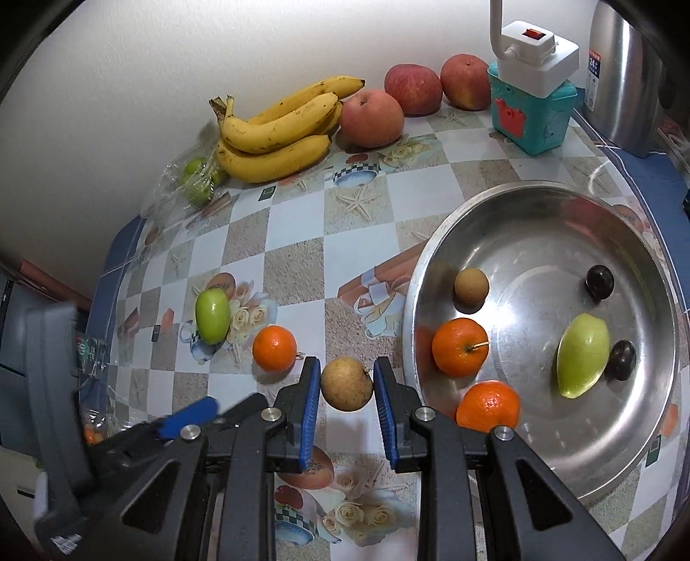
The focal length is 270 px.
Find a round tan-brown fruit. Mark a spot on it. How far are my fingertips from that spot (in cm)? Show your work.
Where the fingertips would meet: at (345, 369), depth ≈ 12.9 cm
Round tan-brown fruit: at (346, 383), depth ≈ 11.3 cm
Forward = object depth − fingertip depth = 11.3 − 12.9 = -1.6 cm
Right of the fingertips ≈ 0.0 cm
Down from the fingertips ≈ 0.2 cm
Straight-line distance = √(forward² + right² + down²) = √((-1.6)² + 0.0² + 0.2²) = 1.6 cm
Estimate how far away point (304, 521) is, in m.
0.15
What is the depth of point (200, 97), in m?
0.30
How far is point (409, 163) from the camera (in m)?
0.24
